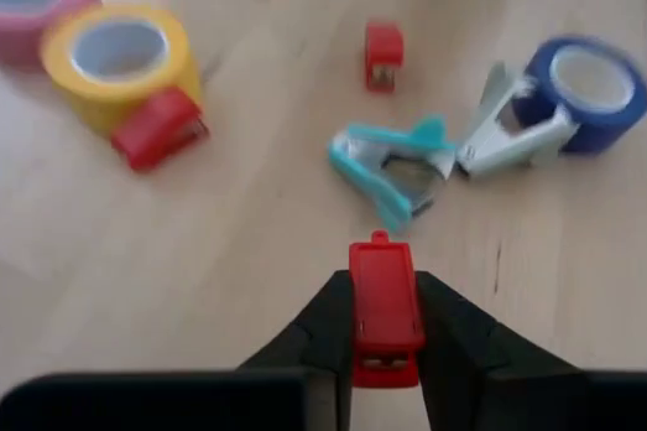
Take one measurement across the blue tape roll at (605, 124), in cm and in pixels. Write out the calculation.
Real size ≈ 5.7 cm
Opposite edges: (531, 61), (630, 127)
Size in the image = √((630 − 531)² + (127 − 61)²) = 119 px
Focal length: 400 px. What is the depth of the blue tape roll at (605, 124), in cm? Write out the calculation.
Depth = focal length × real size ÷ size in the image = 400 × 5.7 ÷ 119 = 19.2 cm
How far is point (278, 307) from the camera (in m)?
0.156
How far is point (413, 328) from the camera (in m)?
0.089
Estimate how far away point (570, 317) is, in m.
0.167
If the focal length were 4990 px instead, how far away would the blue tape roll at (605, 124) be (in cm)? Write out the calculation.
Depth = focal length × real size ÷ size in the image = 4990 × 5.7 ÷ 119 = 239.0 cm
